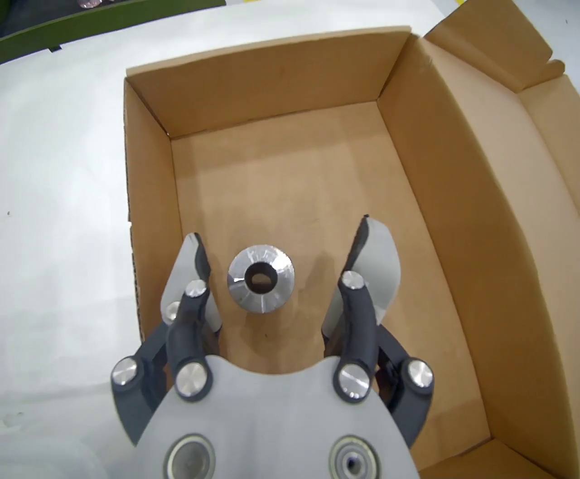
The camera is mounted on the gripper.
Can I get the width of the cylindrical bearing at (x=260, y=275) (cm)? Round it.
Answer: 4 cm.
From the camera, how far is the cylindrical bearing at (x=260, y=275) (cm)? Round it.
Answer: 13 cm.
